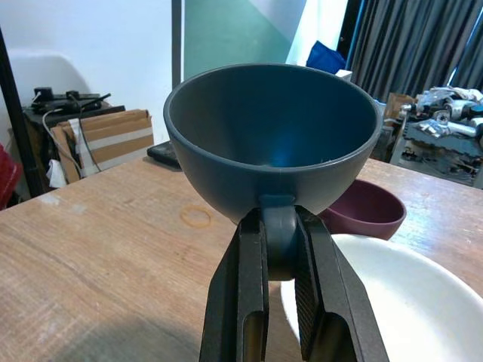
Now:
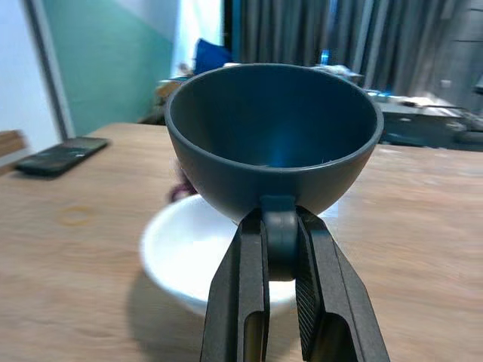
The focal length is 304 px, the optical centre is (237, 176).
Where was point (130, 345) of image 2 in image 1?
out of view
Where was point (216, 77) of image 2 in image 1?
moved
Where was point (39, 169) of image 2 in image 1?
[167, 158]
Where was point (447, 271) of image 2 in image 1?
out of view
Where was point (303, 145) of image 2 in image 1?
moved
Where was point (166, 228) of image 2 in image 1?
hidden
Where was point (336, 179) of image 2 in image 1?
on the gripper
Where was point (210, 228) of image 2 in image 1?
hidden
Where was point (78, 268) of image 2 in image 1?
[199, 279]
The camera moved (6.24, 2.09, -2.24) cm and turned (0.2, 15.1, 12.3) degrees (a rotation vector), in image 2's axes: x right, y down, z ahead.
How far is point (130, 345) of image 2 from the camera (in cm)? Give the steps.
In image 1: out of view, so can't triangulate
Estimated depth ~ 20.5 cm
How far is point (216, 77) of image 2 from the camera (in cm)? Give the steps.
In image 1: it moved, so can't triangulate
Estimated depth ~ 15.9 cm
